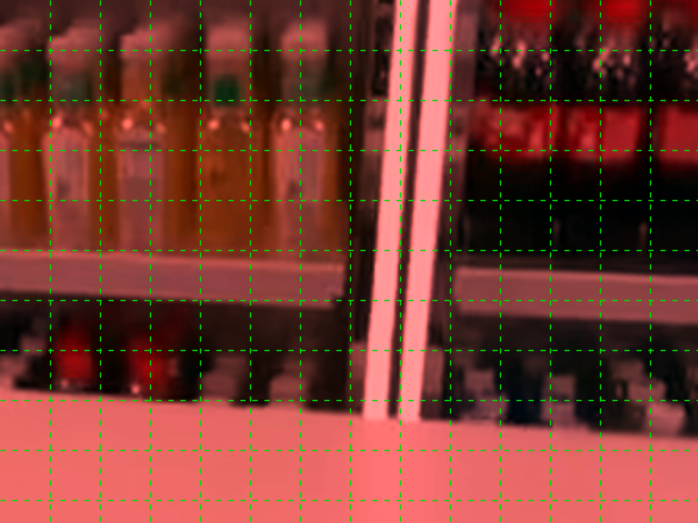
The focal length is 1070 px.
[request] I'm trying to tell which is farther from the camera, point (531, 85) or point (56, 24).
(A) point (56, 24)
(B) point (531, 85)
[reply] A
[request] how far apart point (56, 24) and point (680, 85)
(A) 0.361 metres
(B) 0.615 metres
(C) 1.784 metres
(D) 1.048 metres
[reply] B
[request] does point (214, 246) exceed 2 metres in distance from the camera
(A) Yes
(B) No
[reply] B
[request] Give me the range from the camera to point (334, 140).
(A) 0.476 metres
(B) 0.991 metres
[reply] B
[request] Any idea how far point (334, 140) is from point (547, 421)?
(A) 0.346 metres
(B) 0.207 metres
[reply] A
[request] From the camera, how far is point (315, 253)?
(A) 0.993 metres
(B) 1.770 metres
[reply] A
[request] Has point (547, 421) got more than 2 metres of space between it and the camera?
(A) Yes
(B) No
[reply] B
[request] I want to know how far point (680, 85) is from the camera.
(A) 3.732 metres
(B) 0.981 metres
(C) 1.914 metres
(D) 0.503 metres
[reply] B
